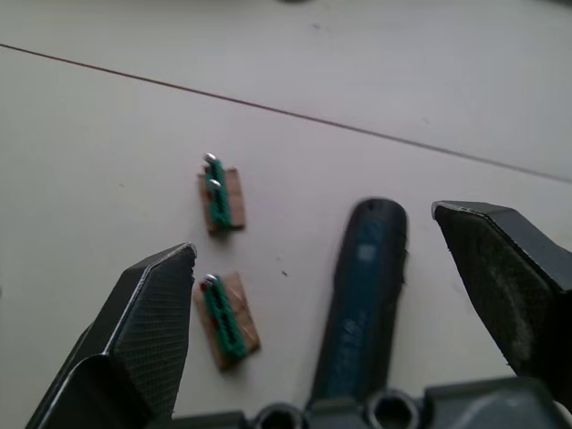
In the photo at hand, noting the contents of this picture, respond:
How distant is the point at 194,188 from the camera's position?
237 mm

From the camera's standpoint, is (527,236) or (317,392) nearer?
(527,236)

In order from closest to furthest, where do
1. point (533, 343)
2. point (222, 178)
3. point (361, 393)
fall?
point (533, 343), point (361, 393), point (222, 178)

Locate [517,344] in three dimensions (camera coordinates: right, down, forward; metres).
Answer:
(0.044, 0.025, 0.067)

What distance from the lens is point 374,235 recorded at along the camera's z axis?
196 mm

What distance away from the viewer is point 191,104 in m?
0.267

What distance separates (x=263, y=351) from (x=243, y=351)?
12mm

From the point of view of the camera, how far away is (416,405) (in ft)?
0.184

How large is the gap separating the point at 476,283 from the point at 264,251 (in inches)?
5.88

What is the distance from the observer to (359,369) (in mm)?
165

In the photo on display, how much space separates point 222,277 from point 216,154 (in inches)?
3.49

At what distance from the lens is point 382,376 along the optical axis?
168mm

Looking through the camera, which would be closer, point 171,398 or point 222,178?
point 171,398

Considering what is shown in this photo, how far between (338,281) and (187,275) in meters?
0.109

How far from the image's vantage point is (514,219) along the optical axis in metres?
0.074

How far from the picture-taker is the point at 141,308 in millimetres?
70

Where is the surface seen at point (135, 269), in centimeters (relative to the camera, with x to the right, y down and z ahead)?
(-3.3, 1.2, 7.8)

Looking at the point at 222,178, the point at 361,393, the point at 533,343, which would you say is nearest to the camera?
the point at 533,343

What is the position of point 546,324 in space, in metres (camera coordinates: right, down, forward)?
(0.045, 0.019, 0.061)

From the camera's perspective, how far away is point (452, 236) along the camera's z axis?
0.093m

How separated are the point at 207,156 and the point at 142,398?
18.4cm

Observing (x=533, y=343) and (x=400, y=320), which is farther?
(x=400, y=320)

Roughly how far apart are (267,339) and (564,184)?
0.727 feet
